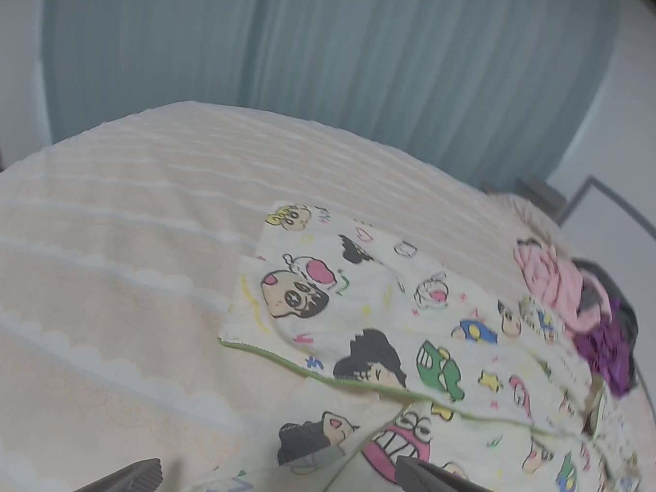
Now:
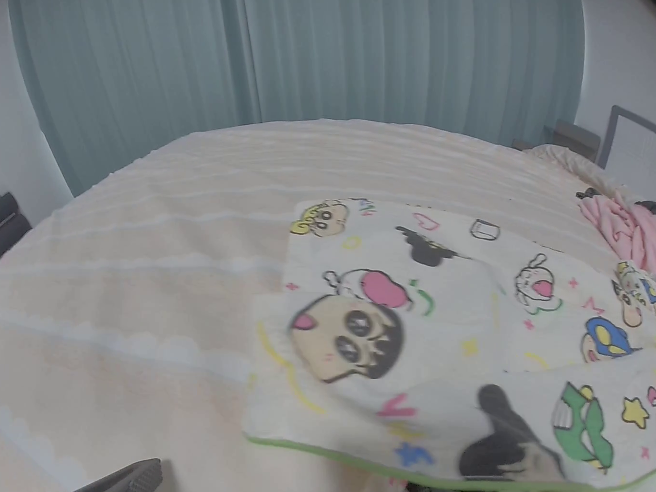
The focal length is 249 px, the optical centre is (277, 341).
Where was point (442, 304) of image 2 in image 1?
[353, 286]
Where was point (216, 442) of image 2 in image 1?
[202, 340]
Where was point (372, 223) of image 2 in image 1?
[324, 228]
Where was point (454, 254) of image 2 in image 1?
[371, 259]
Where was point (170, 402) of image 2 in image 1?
[171, 314]
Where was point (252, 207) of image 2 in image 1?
[239, 194]
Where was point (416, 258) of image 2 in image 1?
[345, 257]
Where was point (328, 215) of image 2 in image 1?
[296, 215]
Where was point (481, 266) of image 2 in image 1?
[388, 270]
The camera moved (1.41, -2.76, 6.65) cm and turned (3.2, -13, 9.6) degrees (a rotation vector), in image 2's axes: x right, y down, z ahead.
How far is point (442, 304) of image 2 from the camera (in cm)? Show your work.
In image 1: (353, 286)
Lens distortion: too large to triangulate
Depth ≈ 10.9 cm
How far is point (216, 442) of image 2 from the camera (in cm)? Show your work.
In image 1: (202, 340)
Lens distortion: small
Without the rotation = (202, 340) rotated by (-3.2, 13, -9.6) degrees = (262, 361)
Shift in y = 361 - 442 = -81 px
Pixels from centre = 361 - 341 = 20 px
Depth = (focal length * move down - pixels from centre * move ahead) / shift = (249 * (-2.76) - 20 * 6.65) / (-81) = (-687.24 - 133) / (-81) = -820.24 / (-81) = 10.1 cm
